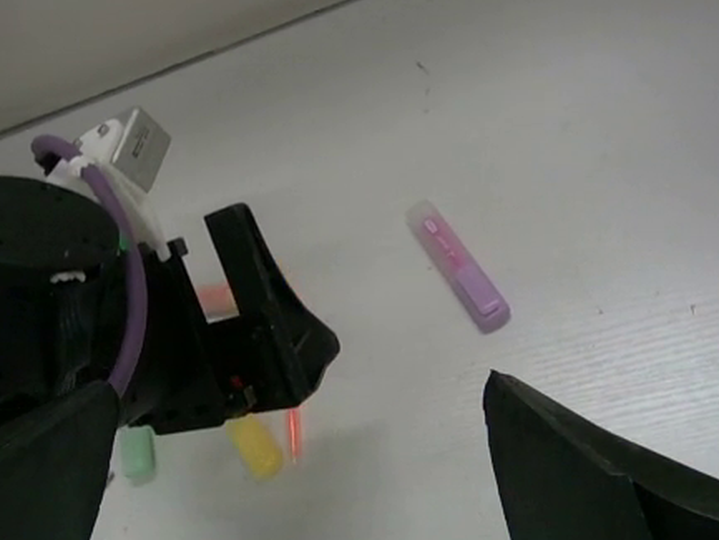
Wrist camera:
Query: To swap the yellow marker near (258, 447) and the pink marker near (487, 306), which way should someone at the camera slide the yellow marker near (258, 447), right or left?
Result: right
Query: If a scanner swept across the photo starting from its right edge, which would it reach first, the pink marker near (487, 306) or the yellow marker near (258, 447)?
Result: the pink marker
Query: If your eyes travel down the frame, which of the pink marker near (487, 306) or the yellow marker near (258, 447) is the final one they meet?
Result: the yellow marker
